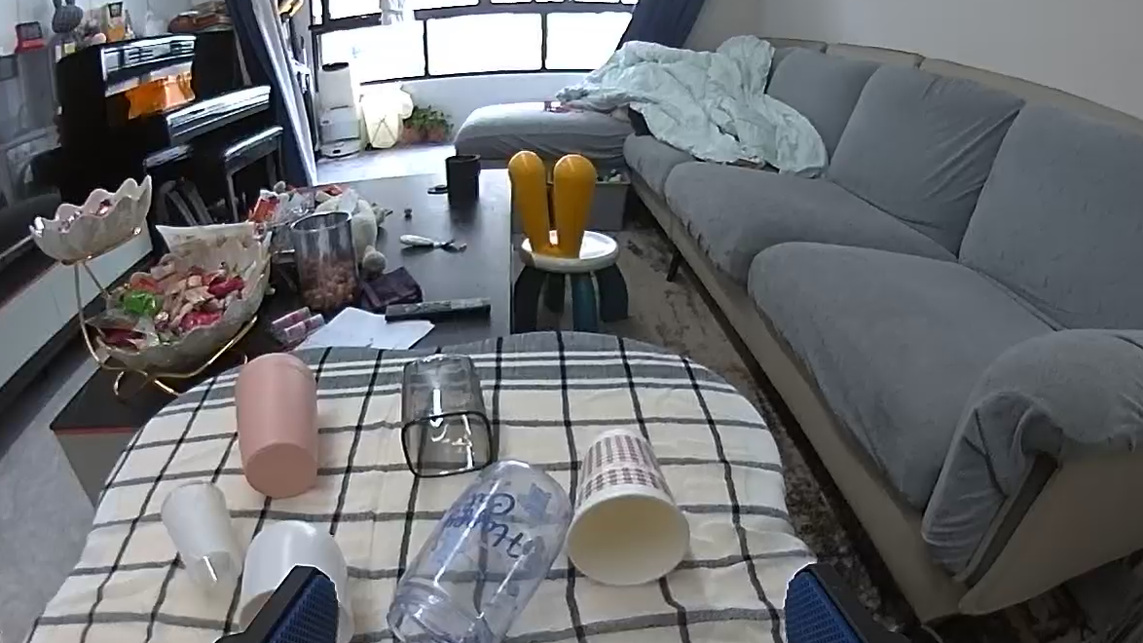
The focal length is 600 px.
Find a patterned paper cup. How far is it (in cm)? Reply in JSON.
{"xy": [630, 530], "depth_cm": 35.2}
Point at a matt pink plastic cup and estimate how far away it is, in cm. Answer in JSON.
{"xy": [278, 420], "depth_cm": 41.8}
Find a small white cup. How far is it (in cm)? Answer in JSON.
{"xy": [198, 521], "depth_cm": 34.7}
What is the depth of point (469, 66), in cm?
418.1
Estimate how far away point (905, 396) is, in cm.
71.7
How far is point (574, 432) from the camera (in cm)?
50.0
